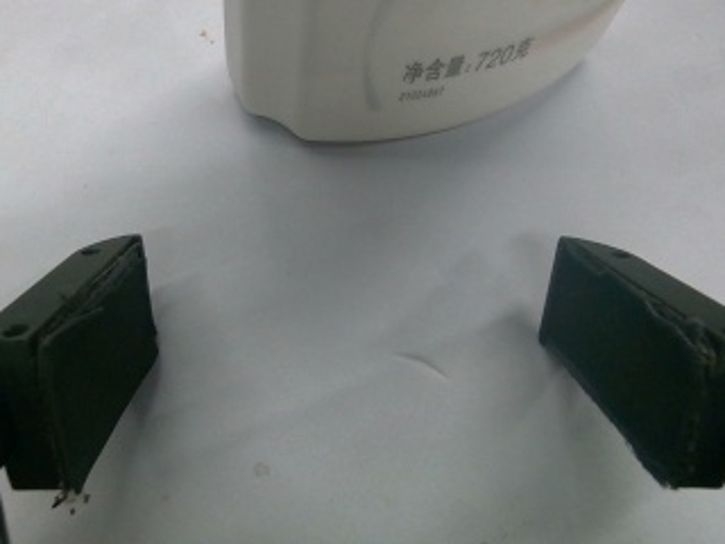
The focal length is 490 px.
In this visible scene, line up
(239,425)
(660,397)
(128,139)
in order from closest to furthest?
(660,397)
(239,425)
(128,139)

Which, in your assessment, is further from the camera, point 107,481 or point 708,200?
point 708,200

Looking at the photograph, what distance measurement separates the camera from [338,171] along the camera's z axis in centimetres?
12.0

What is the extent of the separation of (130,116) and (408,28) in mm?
74

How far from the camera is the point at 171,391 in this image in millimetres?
95

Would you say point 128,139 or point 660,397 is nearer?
point 660,397

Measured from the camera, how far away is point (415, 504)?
0.301ft

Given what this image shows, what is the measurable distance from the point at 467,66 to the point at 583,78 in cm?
5.4

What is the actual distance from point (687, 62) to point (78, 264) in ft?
0.542

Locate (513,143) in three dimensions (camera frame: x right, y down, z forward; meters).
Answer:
(0.038, -0.032, 0.128)

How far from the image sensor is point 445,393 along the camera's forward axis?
10.1cm

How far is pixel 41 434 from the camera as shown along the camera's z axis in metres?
0.059

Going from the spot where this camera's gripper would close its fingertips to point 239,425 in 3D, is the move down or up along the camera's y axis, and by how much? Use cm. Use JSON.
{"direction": "down", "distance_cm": 3.4}

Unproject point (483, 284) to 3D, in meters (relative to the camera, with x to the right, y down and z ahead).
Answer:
(0.026, 0.003, 0.112)

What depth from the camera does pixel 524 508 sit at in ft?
0.308

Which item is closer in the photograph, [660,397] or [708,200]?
[660,397]

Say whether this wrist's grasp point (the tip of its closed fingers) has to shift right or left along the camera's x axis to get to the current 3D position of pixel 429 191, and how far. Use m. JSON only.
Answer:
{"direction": "right", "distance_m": 0.021}

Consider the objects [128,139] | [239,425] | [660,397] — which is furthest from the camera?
[128,139]

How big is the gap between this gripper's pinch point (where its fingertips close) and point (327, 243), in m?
0.005

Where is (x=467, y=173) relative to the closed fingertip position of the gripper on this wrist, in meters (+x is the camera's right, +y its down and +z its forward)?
(0.031, -0.020, 0.016)

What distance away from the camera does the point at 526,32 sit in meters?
0.104

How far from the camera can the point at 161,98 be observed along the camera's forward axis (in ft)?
0.405

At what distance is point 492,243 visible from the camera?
0.116 metres

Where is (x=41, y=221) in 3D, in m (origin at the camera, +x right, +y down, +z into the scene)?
(-0.074, -0.012, 0.106)

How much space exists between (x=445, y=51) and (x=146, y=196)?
73mm

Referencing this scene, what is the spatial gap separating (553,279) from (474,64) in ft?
0.155

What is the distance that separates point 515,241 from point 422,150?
0.104 feet
